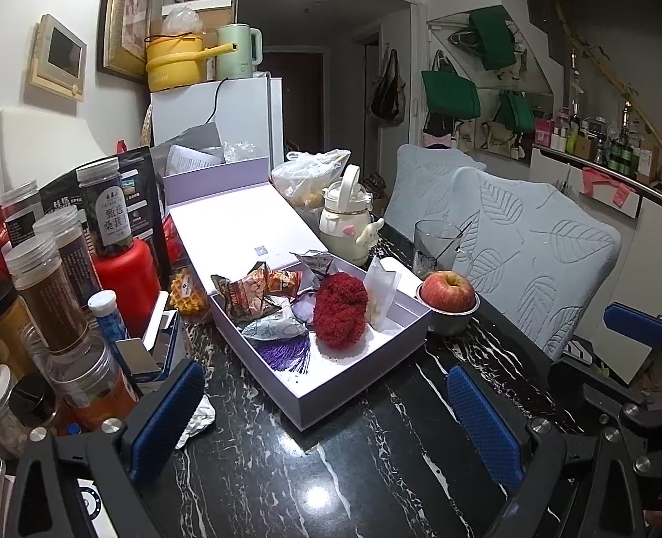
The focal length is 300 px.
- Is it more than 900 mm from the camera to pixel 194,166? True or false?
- false
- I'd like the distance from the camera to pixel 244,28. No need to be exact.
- roughly 830 mm
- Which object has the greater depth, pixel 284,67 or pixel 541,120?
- pixel 284,67
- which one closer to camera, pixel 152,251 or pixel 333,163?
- pixel 152,251
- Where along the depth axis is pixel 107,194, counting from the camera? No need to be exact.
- roughly 265 mm
